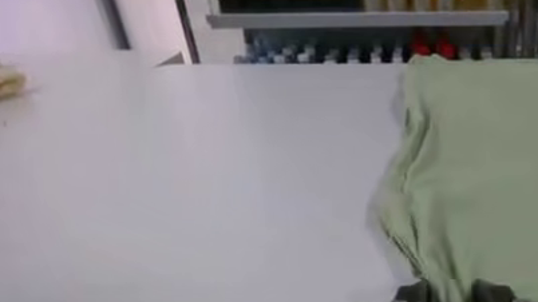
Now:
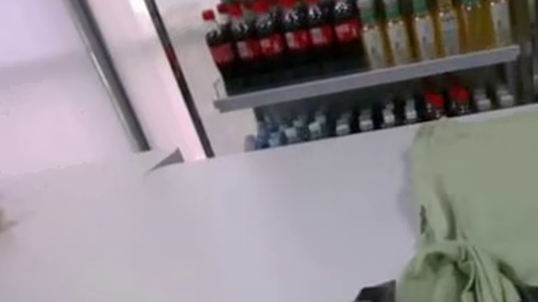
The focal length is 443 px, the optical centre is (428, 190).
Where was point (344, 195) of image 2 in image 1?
[330, 109]
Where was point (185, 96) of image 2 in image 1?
[178, 5]
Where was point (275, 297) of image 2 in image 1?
[270, 168]
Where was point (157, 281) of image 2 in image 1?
[174, 148]
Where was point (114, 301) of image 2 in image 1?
[140, 157]
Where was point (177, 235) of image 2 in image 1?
[187, 119]
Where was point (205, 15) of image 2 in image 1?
out of view
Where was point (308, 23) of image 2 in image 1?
out of view
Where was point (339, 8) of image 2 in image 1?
out of view
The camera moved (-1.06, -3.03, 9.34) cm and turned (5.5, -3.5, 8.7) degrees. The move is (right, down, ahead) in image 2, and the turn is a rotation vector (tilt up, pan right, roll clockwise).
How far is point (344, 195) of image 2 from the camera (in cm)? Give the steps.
Match in image 1: (330, 109)
Lens distortion: small
With the camera's turn undone = (330, 109) rotated by (-5.5, 3.5, -8.7) degrees = (351, 166)
Disparity in y = 166 - 195 = -29 px
Pixels from centre = 166 - 190 = -24 px
Depth = (focal length × move down - pixels from centre × move ahead) / disparity = (443 × (-3.03) - (-24) × 9.34) / (-29) = (-1342.29 - (-224.16)) / (-29) = -1118.13 / (-29) = 38.6 cm
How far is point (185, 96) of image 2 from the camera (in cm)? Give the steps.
Match in image 1: (178, 5)
Lens distortion: small
With the camera's turn undone = (178, 5) rotated by (-5.5, 3.5, -8.7) degrees = (199, 93)
Disparity in x = 199 - 185 = 14 px
Pixels from centre = 199 - 428 = -229 px
Depth = (focal length × move right - pixels from centre × move ahead) / disparity = (443 × (-1.06) - (-229) × 9.34) / 14 = (-469.58 - (-2138.86)) / 14 = 1669.28 / 14 = 119.2 cm
